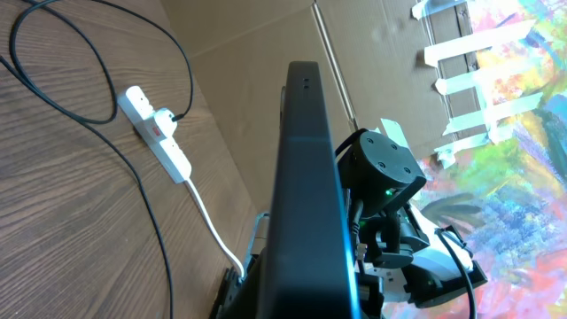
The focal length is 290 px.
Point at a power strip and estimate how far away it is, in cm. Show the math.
Position in the image: (152, 122)
Opposite edges: (130, 88), (190, 171)
Size in pixels = √((190 - 130)² + (171 - 88)²) = 102 px
True size ≈ 19.9 cm
Depth = focal length · true size / size in pixels = 290 · 19.9 / 102 = 56.6 cm
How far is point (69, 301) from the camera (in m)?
0.306
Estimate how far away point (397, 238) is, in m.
0.284
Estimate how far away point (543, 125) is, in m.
0.966
